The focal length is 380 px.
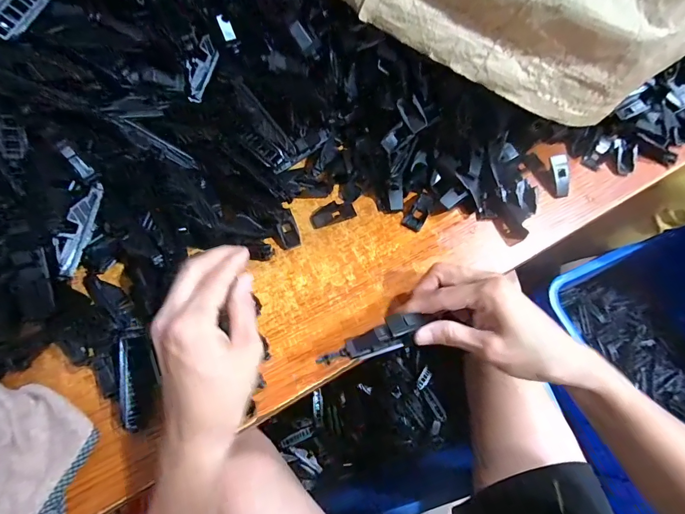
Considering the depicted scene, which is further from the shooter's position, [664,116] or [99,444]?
[664,116]

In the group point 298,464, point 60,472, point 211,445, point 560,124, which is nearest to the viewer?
point 211,445

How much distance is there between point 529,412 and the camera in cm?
44.5

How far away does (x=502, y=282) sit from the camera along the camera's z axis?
0.267 meters

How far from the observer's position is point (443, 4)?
299 mm

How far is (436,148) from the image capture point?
364 millimetres

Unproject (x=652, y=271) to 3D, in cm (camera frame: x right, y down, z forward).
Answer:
(67.5, 3.1, 82.3)

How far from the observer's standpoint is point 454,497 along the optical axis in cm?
70.4

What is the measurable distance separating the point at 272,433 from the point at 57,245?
0.597 meters

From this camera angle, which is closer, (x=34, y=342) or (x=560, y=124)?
(x=34, y=342)

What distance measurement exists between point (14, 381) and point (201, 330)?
0.199m

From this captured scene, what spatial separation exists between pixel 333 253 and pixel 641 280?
83.9 centimetres

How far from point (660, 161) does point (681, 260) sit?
1.780 ft

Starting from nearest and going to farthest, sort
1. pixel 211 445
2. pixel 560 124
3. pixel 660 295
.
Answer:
pixel 211 445
pixel 560 124
pixel 660 295

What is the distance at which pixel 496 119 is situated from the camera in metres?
0.356

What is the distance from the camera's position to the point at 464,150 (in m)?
0.359

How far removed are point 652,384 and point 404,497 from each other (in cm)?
55.8

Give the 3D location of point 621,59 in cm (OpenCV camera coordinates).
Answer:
(21.8, -15.4, 29.5)

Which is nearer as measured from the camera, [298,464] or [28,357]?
[28,357]

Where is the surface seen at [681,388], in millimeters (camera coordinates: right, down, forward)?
(712, 275, 794)

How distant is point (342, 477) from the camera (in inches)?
29.01

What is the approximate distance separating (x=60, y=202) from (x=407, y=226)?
0.300 m

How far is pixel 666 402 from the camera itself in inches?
30.65
